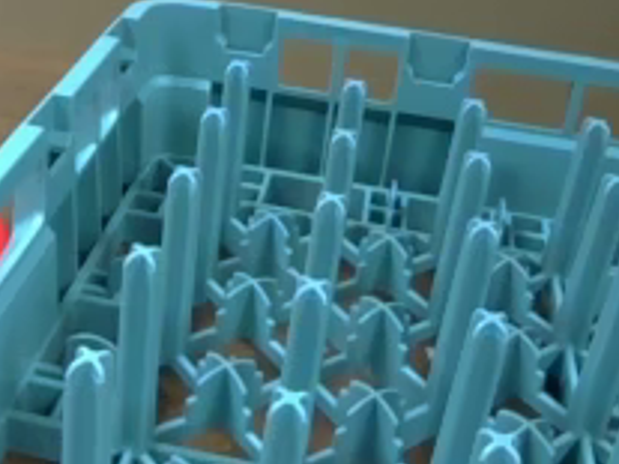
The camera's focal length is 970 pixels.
In the real scene, pixel x=97, y=282 and pixel x=145, y=390 are separated by 103 mm, point to point.
In the real scene, pixel x=426, y=387 and pixel x=339, y=459 are separated by 53 mm, point to point.
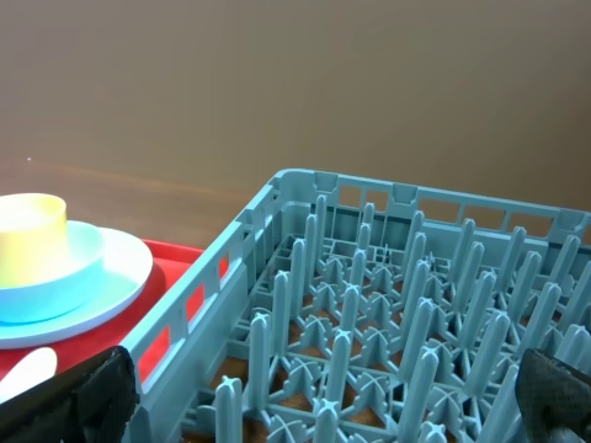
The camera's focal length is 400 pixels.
In the real scene, pixel x=19, y=238 and pixel x=473, y=57 are separated by 537 mm, point to point.
In the real scene, pixel x=509, y=126 and pixel x=171, y=305 are separated by 498 mm, point to point.
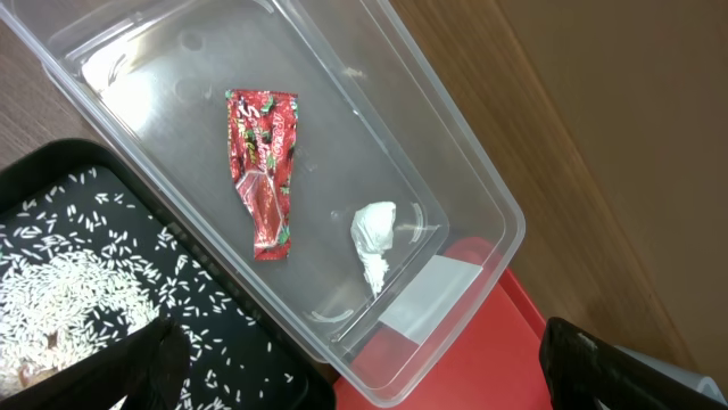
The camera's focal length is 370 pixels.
In the real scene, pixel x=397, y=157 and pixel x=555, y=276 are separated by 277 mm, point to point.
In the real scene, pixel x=96, y=43 and pixel x=233, y=375 are separated by 267 mm, point to point.
